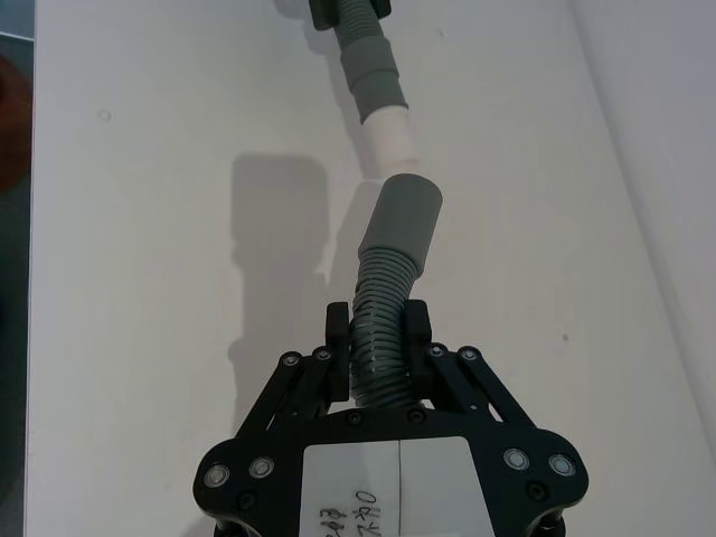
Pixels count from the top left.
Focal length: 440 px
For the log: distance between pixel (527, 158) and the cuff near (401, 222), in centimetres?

24.1 centimeters

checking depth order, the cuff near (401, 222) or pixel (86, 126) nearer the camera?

the cuff near (401, 222)

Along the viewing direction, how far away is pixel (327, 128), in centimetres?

27.8 centimeters

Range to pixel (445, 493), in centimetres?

9.8 centimeters

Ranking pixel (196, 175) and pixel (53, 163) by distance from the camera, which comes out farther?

pixel (196, 175)

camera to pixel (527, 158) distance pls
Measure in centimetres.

37.2 centimeters

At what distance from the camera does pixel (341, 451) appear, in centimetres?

10.9 centimeters

